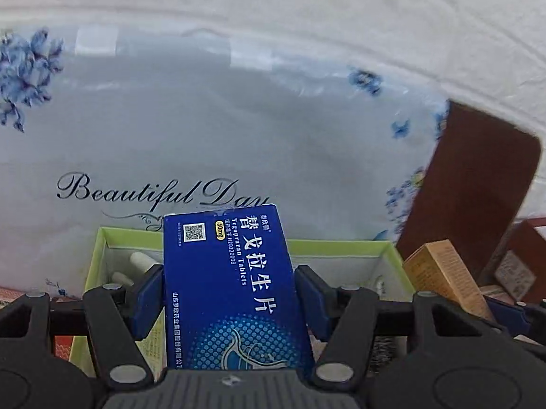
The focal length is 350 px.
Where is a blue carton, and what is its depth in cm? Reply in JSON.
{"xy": [233, 313], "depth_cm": 12.3}
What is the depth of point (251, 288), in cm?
12.8
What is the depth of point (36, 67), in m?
0.207
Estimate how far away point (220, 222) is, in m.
0.147
